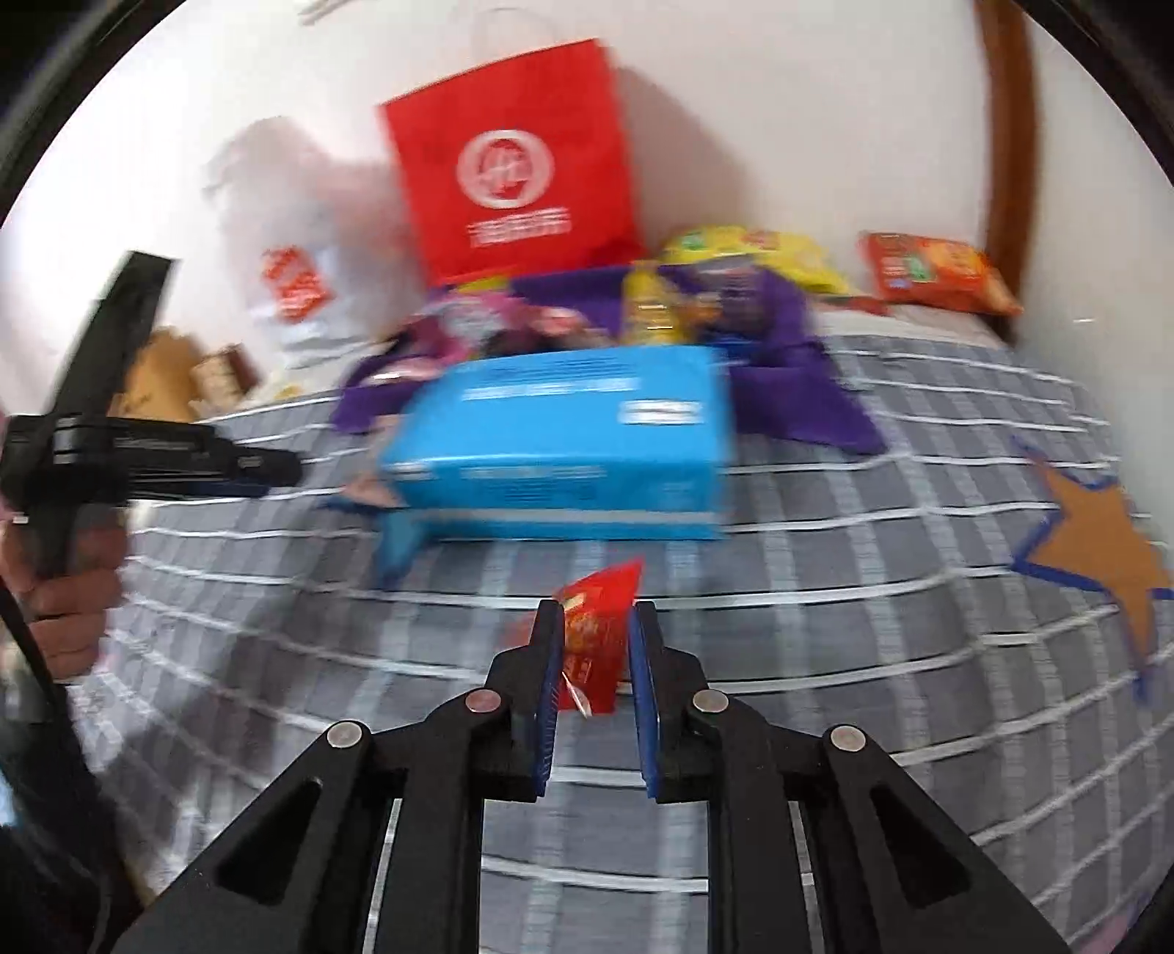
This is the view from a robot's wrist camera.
Give your best guess for how wide the blue tissue pack is.
A. 167 mm B. 297 mm C. 94 mm D. 528 mm
C
Camera-to-purple cloth at (x=784, y=395) range?
A. 133 mm B. 392 mm C. 228 mm
C
Could you estimate how far the blue tissue pack is from the camera?
A. 176 mm B. 38 mm C. 17 mm D. 81 mm
A
